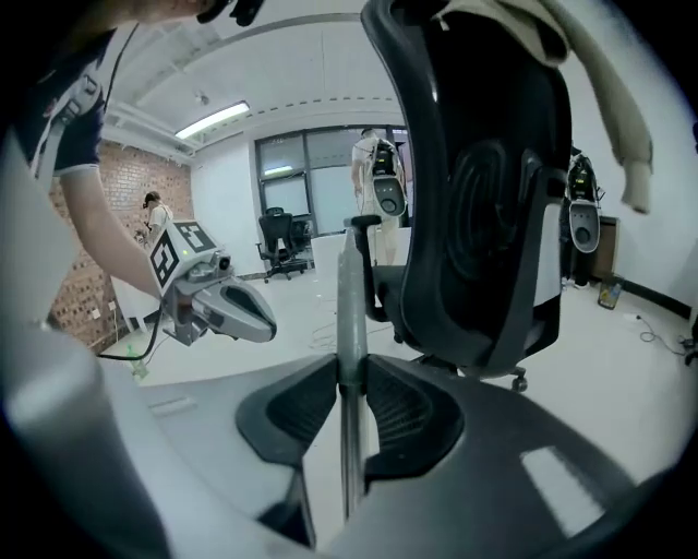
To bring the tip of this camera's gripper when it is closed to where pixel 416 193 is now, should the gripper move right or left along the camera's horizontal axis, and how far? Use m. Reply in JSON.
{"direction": "right", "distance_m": 0.105}

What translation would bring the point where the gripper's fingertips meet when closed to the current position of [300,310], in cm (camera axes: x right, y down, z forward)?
(-43.6, 24.9, 126.7)

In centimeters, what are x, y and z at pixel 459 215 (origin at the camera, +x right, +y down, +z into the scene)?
(17.8, -9.9, 23.4)

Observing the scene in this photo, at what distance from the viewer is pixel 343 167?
2621 millimetres

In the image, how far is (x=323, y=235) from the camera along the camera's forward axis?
2889 mm

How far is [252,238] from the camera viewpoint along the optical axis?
246.9cm

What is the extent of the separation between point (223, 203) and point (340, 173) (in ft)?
7.000

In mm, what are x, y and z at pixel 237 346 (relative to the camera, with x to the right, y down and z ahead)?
(-724, 449, 872)

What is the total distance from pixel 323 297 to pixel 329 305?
0.676 feet

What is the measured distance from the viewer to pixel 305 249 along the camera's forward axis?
293.3 cm

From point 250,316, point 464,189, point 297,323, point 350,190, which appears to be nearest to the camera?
point 250,316

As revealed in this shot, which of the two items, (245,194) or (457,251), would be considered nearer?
(457,251)

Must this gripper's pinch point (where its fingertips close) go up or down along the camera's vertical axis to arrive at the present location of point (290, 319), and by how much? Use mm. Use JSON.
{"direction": "down", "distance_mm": 291}

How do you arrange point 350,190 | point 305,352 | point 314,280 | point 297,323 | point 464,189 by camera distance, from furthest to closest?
point 350,190 > point 314,280 > point 297,323 > point 305,352 > point 464,189

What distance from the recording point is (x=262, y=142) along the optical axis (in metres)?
2.336

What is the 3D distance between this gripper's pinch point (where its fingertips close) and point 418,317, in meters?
0.193

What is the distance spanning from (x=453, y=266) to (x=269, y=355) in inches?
38.07

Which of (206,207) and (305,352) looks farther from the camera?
(206,207)

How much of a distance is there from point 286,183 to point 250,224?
3.140 feet

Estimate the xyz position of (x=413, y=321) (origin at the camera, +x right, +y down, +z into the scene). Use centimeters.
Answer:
(10.5, 7.7, 26.3)

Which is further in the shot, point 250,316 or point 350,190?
point 350,190

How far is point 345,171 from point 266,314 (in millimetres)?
3093

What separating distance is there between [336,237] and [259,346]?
1394mm

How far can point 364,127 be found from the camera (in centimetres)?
239.5

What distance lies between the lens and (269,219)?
6.867 feet

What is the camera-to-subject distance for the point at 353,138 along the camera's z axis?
97.39 inches

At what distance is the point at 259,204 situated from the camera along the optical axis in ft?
8.298
